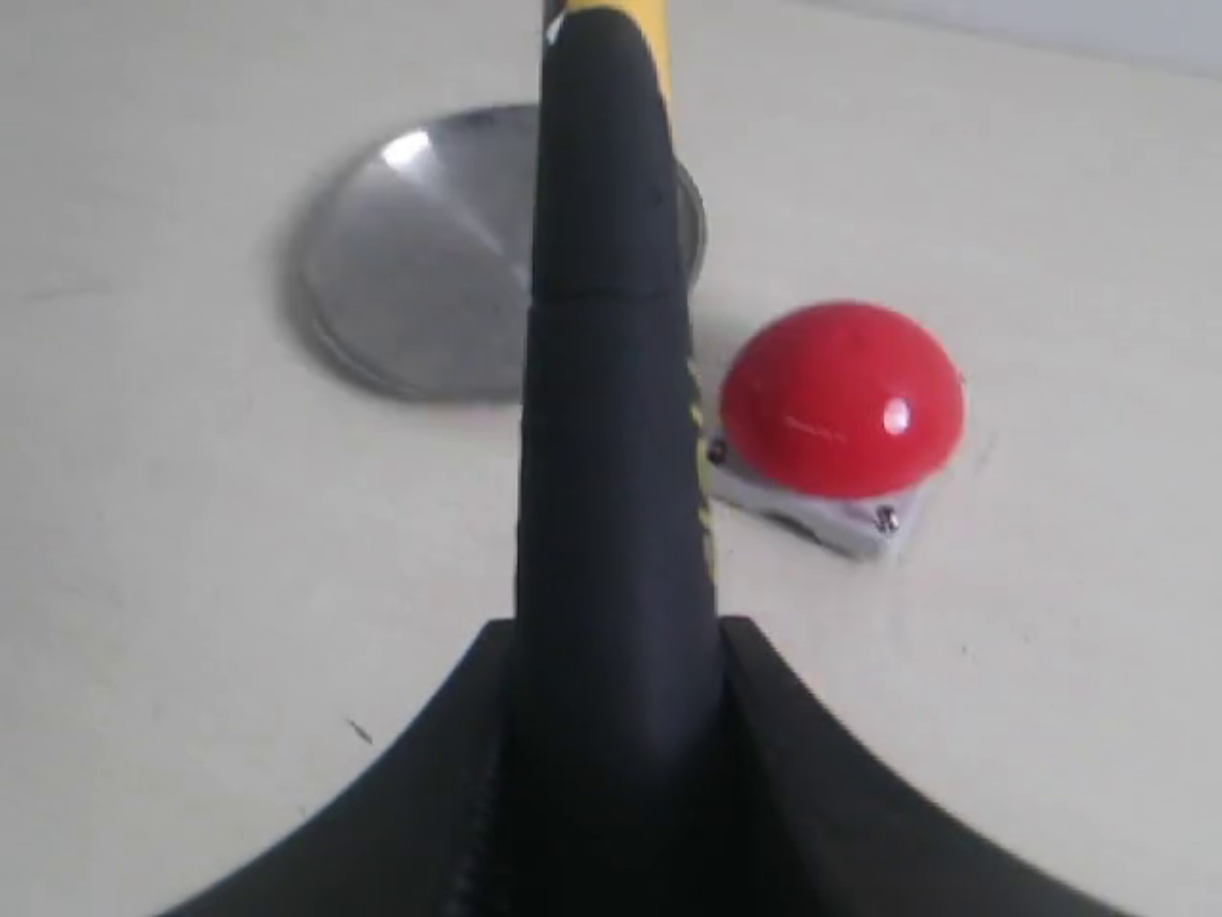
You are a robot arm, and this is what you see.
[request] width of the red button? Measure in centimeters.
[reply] 8.8
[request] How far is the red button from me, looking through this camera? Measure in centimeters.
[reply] 34.2
